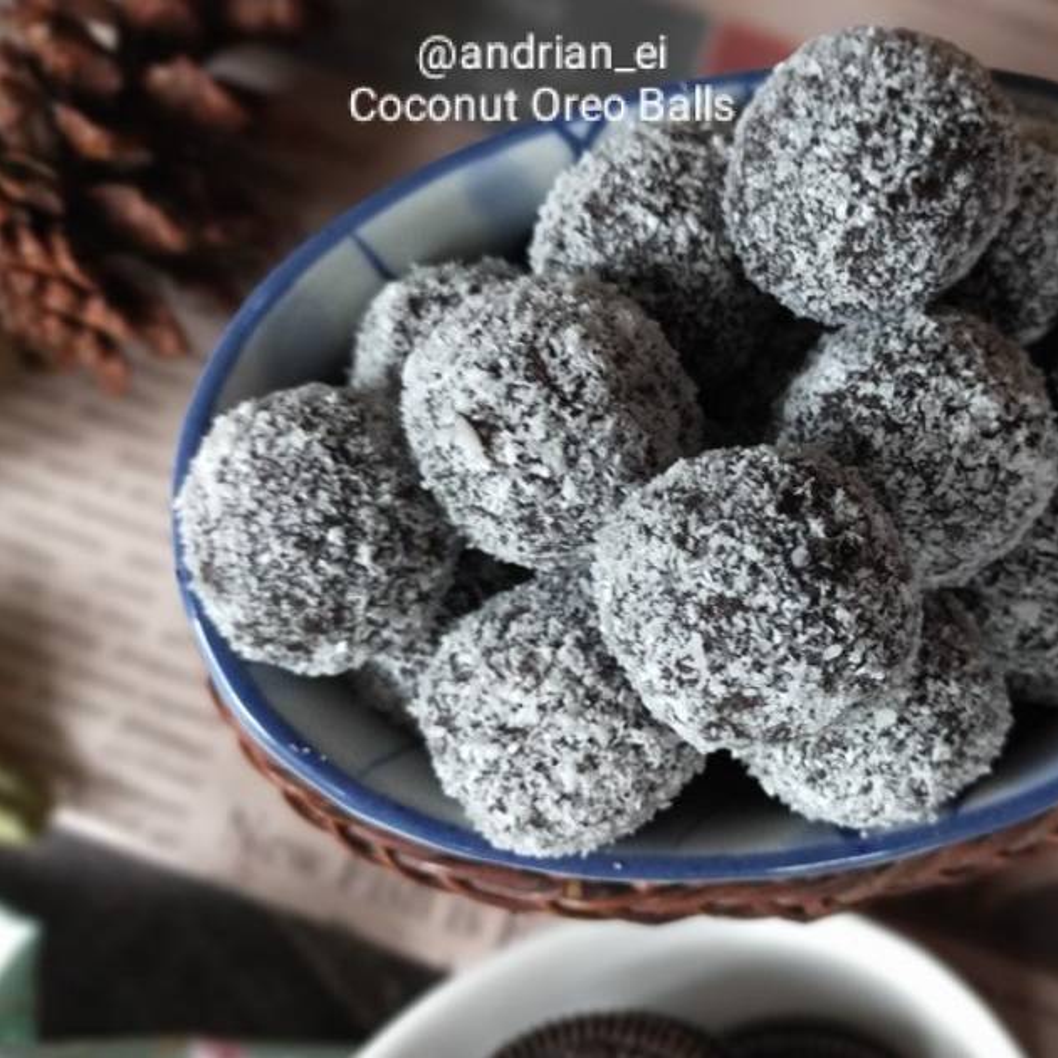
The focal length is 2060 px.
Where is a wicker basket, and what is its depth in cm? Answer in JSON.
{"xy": [738, 894], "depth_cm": 25.7}
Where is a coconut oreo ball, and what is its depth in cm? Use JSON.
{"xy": [754, 593], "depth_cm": 21.7}
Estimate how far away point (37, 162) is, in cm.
30.5
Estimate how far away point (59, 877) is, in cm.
34.3
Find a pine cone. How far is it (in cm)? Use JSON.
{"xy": [26, 259], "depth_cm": 30.7}
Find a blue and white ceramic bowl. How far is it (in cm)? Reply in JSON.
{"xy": [726, 798], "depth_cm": 25.7}
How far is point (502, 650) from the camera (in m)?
0.239
